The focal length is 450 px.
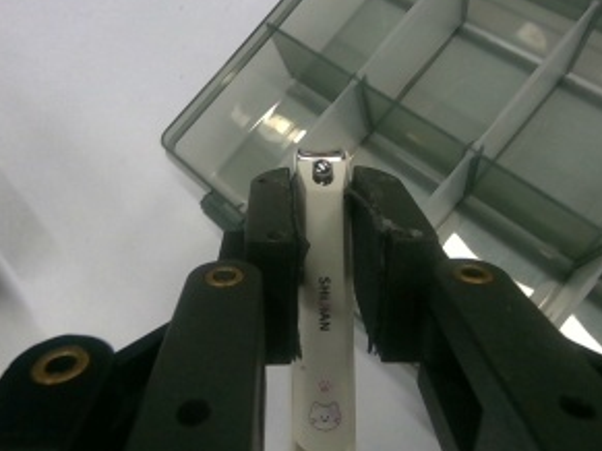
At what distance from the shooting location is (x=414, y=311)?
0.266 ft

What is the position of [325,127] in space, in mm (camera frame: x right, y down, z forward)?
(9, -37, 168)

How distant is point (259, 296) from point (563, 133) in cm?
15.8

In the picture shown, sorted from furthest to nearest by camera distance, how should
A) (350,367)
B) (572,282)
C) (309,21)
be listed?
(309,21) > (572,282) > (350,367)

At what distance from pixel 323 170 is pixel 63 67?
9.32 inches

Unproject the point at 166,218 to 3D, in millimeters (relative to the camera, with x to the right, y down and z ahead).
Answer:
(-65, -4, 213)

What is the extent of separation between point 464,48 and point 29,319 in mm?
241

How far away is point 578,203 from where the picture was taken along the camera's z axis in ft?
0.551

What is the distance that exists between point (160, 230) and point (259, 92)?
0.262 ft

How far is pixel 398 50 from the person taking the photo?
17.1cm

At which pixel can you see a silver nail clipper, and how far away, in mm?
(323,280), 98 mm

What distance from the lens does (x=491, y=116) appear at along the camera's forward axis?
0.185 meters

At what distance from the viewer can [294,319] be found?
0.268 feet

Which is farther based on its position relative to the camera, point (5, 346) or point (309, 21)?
point (5, 346)

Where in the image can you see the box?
(491, 125)

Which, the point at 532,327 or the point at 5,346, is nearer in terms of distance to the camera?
the point at 532,327

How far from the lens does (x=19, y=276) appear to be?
22.7 centimetres

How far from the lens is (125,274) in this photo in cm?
21.1

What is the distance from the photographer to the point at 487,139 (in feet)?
0.475
